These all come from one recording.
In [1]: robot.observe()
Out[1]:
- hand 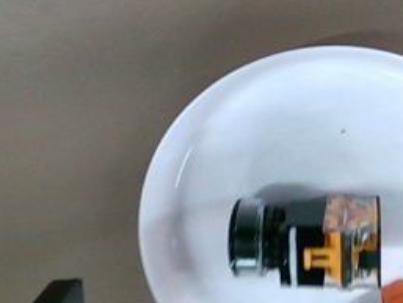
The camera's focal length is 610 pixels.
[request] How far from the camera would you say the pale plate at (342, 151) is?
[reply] Approximately 0.278 m.
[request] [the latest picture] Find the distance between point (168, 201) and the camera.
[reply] 0.302 m.
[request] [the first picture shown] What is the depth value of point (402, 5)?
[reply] The camera is 0.250 m from point (402, 5).
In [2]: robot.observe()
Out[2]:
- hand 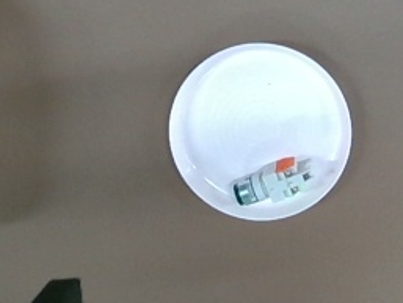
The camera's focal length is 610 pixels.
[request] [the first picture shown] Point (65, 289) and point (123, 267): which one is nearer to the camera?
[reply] That's point (65, 289).
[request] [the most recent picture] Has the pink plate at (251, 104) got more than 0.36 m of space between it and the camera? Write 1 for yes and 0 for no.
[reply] 1
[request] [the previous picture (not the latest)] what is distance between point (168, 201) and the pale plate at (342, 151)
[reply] Best guess: 0.086 m.
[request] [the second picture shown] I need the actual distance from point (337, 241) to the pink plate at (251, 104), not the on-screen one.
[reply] About 0.175 m.
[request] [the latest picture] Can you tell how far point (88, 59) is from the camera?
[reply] It's roughly 0.647 m from the lens.
